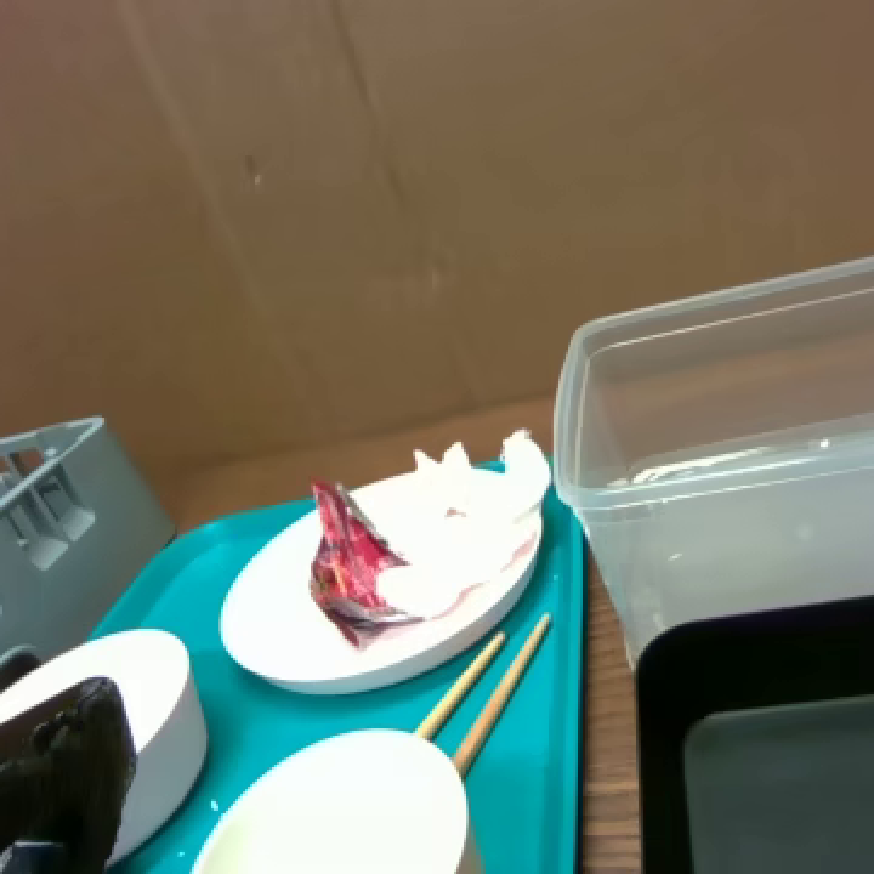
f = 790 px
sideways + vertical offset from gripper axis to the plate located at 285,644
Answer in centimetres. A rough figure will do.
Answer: left: 12, down: 21
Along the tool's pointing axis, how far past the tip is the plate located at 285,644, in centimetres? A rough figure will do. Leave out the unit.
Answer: 26
